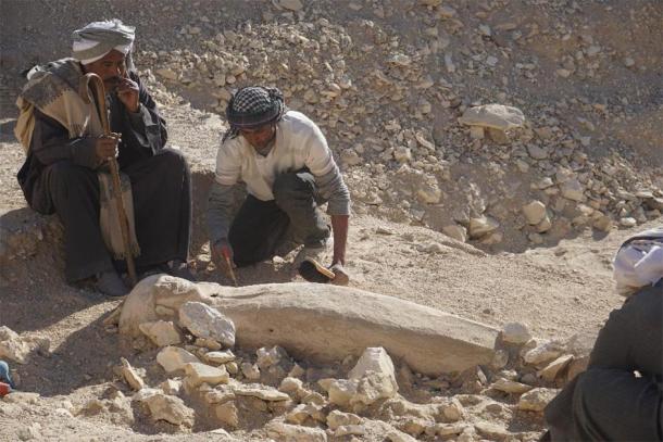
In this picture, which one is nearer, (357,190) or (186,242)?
(186,242)

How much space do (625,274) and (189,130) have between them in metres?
3.67

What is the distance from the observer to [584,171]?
22.1ft

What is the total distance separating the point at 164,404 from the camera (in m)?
3.55

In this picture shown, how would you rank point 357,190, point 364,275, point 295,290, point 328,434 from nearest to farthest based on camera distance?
point 328,434 → point 295,290 → point 364,275 → point 357,190

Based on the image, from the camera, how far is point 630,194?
6.71m

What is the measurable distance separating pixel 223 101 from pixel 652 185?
2870 millimetres

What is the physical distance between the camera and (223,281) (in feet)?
16.0

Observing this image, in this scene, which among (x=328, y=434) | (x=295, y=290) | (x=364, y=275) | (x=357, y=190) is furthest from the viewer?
(x=357, y=190)

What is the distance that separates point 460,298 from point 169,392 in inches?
66.2

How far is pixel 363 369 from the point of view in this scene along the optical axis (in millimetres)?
3742

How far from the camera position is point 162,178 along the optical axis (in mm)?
4773

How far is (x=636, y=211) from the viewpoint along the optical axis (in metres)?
6.62

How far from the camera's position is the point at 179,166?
15.7 feet

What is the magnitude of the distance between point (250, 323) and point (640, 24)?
16.6ft

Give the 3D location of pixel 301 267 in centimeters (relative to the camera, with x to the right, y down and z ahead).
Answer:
(-13, 21, 462)

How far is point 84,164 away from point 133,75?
0.50 meters

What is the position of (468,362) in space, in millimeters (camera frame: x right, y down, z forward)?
(520, 534, 3943)

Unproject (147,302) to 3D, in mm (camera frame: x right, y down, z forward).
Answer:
(-725, 321, 4105)

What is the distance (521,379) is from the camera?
3.88 metres

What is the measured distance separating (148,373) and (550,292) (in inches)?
87.0

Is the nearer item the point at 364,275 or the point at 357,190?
the point at 364,275

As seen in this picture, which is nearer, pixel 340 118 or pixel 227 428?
pixel 227 428
